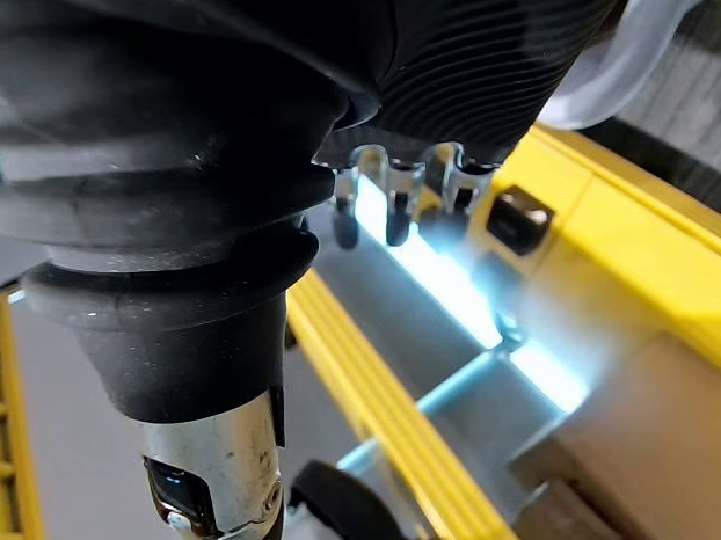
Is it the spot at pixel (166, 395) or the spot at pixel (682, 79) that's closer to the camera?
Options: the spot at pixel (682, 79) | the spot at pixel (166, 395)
the spot at pixel (166, 395)
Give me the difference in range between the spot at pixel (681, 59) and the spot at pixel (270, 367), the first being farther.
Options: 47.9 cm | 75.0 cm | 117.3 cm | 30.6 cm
47.9 cm
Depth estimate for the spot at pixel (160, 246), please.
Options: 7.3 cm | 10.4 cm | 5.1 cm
5.1 cm
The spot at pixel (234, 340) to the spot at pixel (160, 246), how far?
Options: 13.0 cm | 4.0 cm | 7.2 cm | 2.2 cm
2.2 cm
